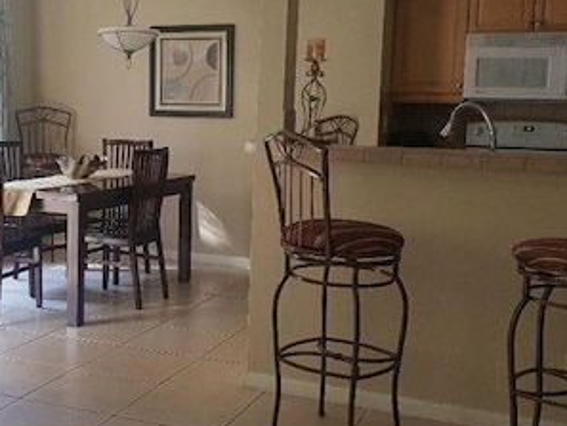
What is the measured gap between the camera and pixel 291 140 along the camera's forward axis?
10.2ft

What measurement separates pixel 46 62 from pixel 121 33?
6.06 ft

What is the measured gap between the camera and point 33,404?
3411 mm

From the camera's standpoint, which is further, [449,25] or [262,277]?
[449,25]

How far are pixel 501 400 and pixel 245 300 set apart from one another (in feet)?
7.38

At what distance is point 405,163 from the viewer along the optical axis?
3390 millimetres

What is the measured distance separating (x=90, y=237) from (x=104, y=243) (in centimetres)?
9

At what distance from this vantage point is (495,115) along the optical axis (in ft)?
18.8

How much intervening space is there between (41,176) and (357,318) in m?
3.25

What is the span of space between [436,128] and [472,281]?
8.78 ft

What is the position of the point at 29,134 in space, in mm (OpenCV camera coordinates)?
(-2154, -663, 6803)

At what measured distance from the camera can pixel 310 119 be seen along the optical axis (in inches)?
193

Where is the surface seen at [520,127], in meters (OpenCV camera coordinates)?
(1.53, -0.56, 5.58)

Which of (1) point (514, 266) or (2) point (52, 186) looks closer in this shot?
(1) point (514, 266)

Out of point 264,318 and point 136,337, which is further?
point 136,337

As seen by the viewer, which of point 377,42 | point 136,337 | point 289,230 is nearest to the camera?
point 289,230

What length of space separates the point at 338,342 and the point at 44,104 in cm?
432

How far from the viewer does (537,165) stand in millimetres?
3213

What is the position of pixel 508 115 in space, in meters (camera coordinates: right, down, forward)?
(1.49, -0.65, 5.71)

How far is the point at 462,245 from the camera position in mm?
3413

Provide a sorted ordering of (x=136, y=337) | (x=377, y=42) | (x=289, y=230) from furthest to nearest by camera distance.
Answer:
(x=377, y=42)
(x=136, y=337)
(x=289, y=230)

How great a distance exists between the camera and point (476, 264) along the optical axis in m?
3.41

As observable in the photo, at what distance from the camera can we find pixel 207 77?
20.9ft
